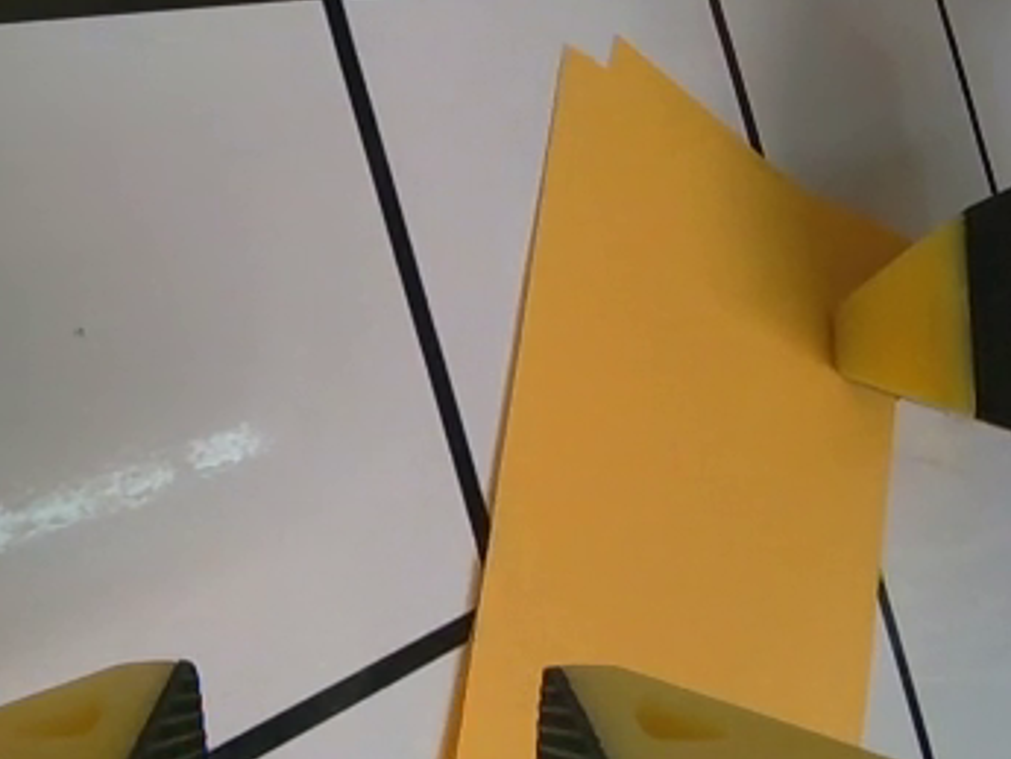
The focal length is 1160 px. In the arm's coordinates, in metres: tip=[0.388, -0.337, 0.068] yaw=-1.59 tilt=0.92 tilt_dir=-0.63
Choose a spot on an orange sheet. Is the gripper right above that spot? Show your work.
Orange sheet: at (690, 464)
Spot straight below the gripper: (77, 677)
Error right in the picture ≈ 0.115 m
Error up in the picture ≈ 0.033 m
Picture right, in the arm's axes = (cos(yaw), sin(yaw)) = (cos(-1.59), sin(-1.59)) = (-0.019, -1.000)
Picture up, in the arm's axes = (-sin(yaw), cos(yaw)) = (1.000, -0.019)
Move = error right * picture right + error up * picture up = 0.115 * (-0.019, -1.000) + 0.033 * (1.000, -0.019) = (0.031, -0.116) m
Goal = tip + move = (0.388, -0.337) + (0.031, -0.116) = (0.419, -0.453) m
Length of the move = sqrt(0.031^2 + (-0.116)^2) = 0.120 m
Lined up (within 0.02 m)? 0.120 >= 0.02, so no
